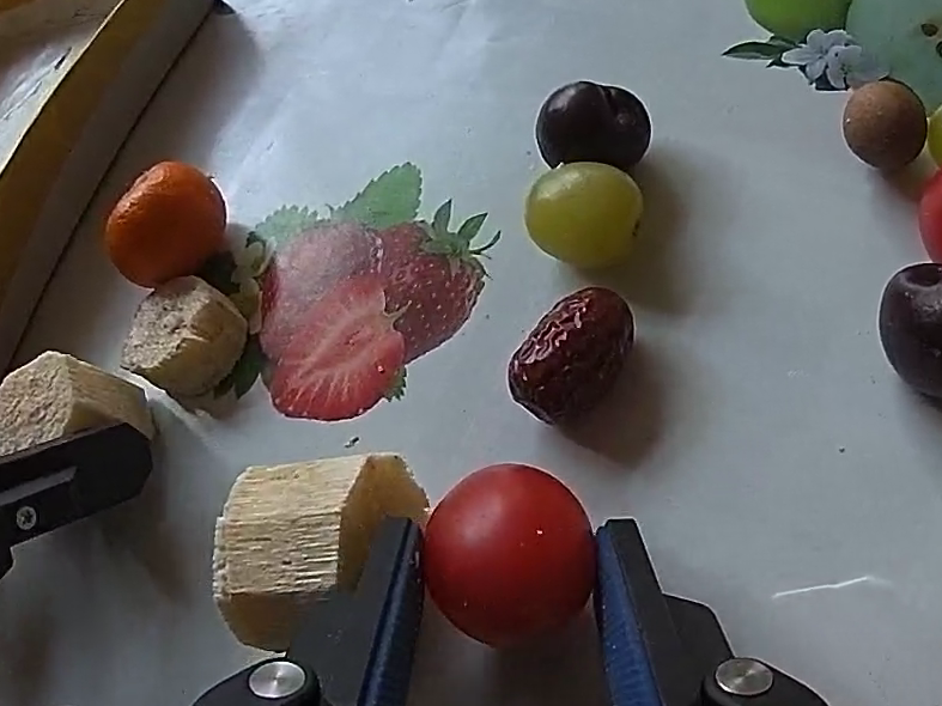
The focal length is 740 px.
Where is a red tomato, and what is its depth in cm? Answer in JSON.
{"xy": [508, 554], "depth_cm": 10.9}
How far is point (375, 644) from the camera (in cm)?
8.5
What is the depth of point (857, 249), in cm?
15.3
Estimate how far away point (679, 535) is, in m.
0.136
